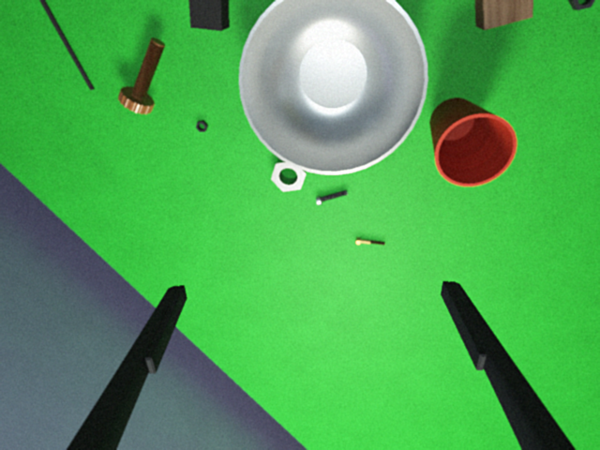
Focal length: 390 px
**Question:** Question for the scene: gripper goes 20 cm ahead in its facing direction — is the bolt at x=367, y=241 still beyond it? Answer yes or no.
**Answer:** yes

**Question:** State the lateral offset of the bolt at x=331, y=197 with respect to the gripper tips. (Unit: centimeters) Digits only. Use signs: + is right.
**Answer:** 3.1

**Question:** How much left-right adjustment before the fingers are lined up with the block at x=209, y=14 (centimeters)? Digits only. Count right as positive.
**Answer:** -9.9

